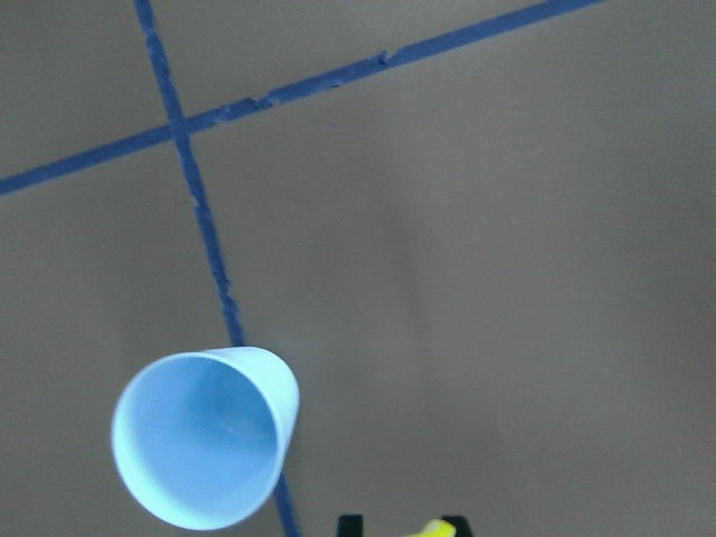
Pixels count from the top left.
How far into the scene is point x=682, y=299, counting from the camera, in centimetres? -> ~28.2 centimetres
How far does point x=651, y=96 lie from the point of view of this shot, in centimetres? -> ~28.3 centimetres
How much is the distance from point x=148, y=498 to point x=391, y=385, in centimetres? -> ~13.6 centimetres
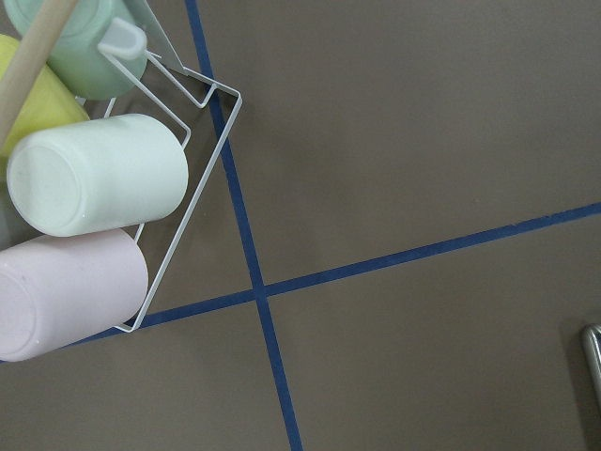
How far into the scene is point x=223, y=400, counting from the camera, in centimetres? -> ~37.6 centimetres
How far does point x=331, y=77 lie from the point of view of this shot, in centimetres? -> ~39.6 centimetres
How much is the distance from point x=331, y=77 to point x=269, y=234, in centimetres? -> ~15.3 centimetres
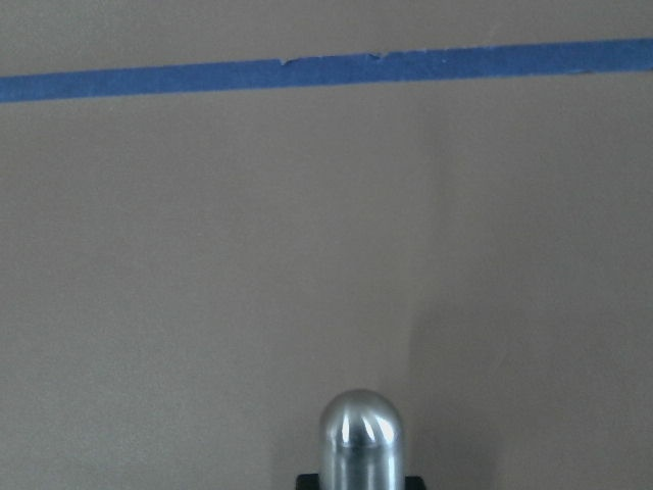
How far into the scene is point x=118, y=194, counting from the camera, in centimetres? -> ~18.2 centimetres
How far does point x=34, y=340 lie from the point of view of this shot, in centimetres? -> ~19.7 centimetres
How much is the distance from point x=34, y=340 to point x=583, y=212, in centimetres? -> ~21.5 centimetres
